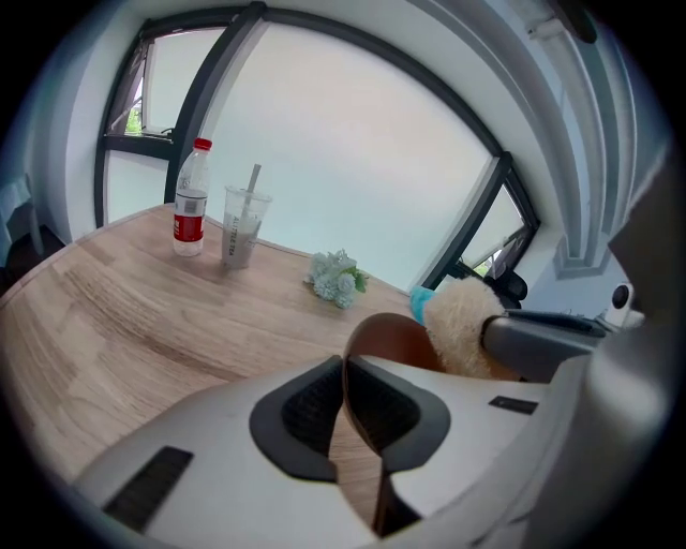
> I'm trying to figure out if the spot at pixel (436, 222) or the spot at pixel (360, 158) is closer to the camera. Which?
Between the spot at pixel (436, 222) and the spot at pixel (360, 158), the one closer to the camera is the spot at pixel (360, 158).
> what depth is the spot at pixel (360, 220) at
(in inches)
The z-distance from the camera to the spot at pixel (360, 220) is 33.0 in.
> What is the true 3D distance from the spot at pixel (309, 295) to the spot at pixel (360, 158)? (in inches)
In the real scene, the spot at pixel (309, 295) and the spot at pixel (360, 158) are separated by 27.5 in, point to point.
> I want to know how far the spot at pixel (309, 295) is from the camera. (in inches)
Along the camera's viewing axis, the spot at pixel (309, 295) is 13.5 in out.
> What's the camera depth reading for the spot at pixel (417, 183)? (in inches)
The spot at pixel (417, 183) sits 30.4 in from the camera.
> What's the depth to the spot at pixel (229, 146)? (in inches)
The distance between the lens and the spot at pixel (229, 146) is 21.6 in.
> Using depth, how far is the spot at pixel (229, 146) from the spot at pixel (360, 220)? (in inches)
The vector from the spot at pixel (229, 146) to the spot at pixel (360, 220) has a length of 29.6 in.
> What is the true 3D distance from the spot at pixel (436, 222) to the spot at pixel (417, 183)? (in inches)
In the real scene, the spot at pixel (436, 222) and the spot at pixel (417, 183) are separated by 11.2 in, point to point.
